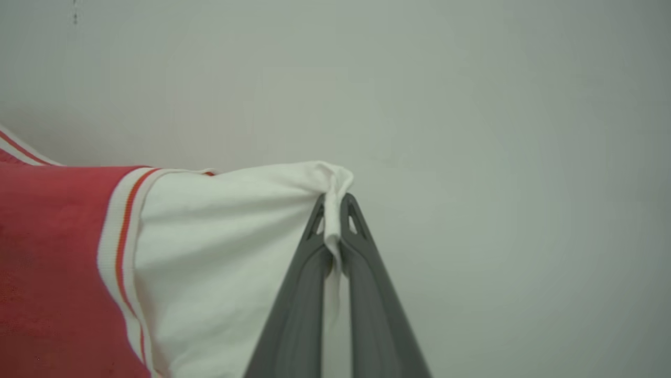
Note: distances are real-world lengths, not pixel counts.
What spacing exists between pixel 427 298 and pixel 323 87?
0.962 ft

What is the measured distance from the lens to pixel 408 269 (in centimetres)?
32.2

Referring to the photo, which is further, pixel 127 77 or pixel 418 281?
pixel 418 281

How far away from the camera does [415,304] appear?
13.10 inches

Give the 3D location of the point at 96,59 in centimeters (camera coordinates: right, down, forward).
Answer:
(-23.5, -12.6, 23.8)

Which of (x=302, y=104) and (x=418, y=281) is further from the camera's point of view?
(x=418, y=281)

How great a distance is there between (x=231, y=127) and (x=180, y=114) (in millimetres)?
52

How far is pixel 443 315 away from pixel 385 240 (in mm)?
142

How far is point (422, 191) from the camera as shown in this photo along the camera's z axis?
305 millimetres

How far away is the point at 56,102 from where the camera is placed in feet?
0.807

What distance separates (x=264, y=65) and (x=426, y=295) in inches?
13.25

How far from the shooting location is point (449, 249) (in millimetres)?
320

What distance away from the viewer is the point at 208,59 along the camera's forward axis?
0.246 m

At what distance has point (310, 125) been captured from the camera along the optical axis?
270mm

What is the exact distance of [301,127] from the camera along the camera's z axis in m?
0.267

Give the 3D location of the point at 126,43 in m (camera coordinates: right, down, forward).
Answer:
(-0.201, -0.138, 0.236)

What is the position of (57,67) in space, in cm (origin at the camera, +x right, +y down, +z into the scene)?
(-27.9, -12.0, 23.9)

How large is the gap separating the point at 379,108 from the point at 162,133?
9.06 inches

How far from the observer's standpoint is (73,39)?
233 mm

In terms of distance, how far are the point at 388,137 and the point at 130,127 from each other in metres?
0.271
